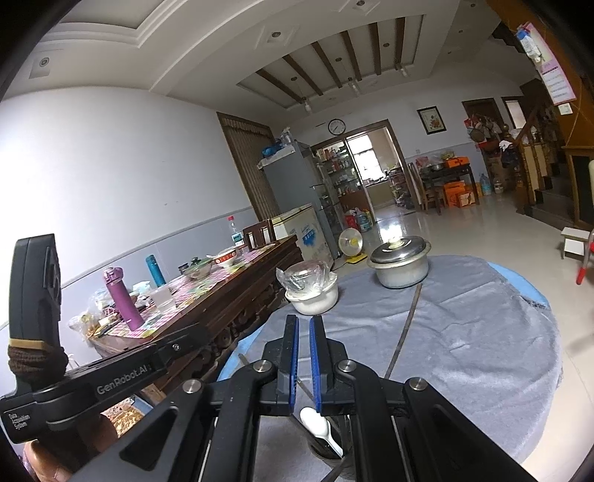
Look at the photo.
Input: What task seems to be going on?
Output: Picking up a spoon
Input: Say the depth of the white spoon at 316,421.
Output: 0.7 feet.
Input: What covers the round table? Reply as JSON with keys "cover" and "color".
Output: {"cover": "cloth", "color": "grey"}
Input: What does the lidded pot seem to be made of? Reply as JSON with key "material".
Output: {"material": "metal"}
